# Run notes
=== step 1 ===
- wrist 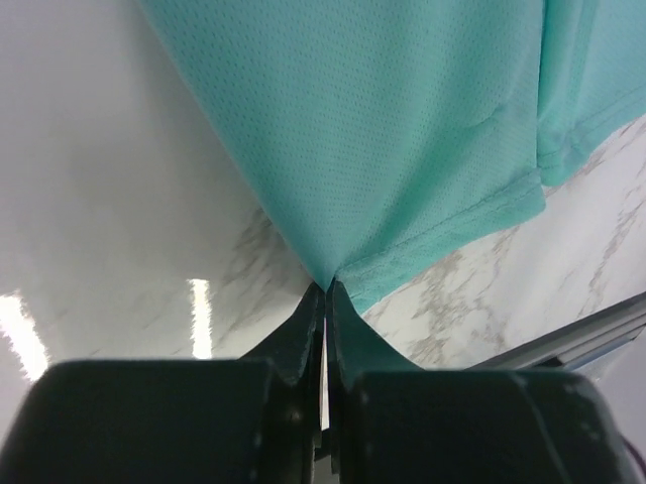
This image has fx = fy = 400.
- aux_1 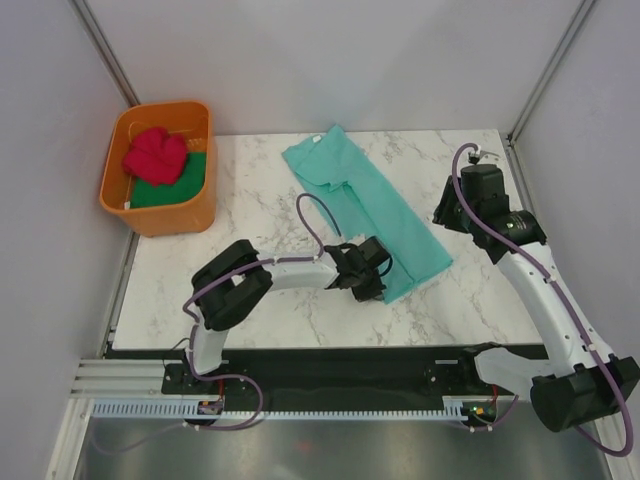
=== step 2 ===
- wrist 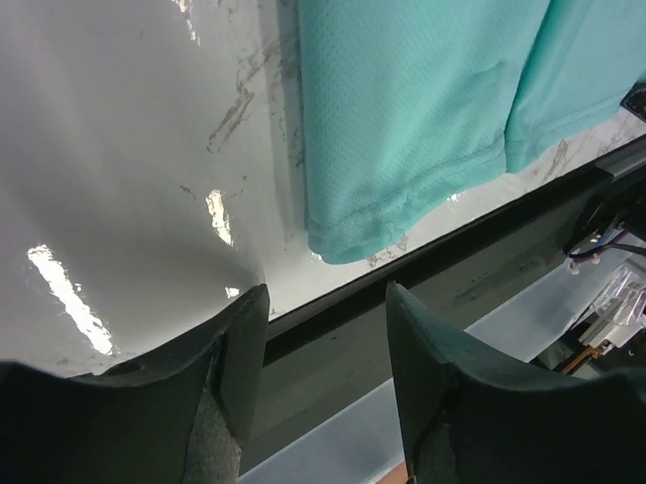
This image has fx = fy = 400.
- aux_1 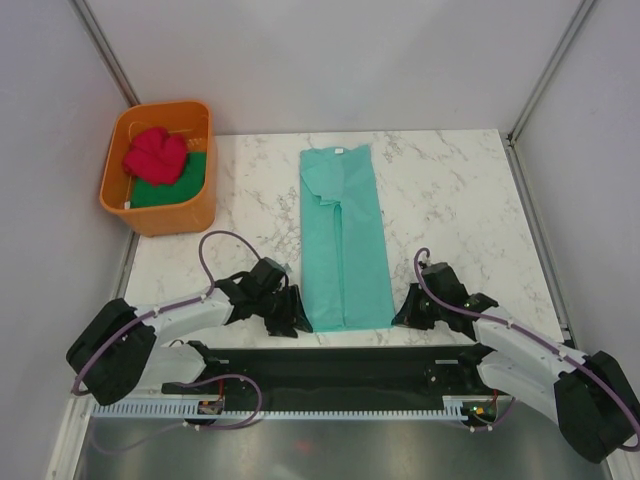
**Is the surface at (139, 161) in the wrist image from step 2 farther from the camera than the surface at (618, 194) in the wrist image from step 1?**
no

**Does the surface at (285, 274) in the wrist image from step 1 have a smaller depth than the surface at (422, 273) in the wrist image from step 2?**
yes

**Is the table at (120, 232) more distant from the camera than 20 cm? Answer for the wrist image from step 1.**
no

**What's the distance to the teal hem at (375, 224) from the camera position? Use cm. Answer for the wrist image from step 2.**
roughly 14.6 cm

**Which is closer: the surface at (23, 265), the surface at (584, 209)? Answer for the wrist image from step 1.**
the surface at (23, 265)

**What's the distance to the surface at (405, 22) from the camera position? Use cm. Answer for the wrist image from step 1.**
roughly 10.3 cm

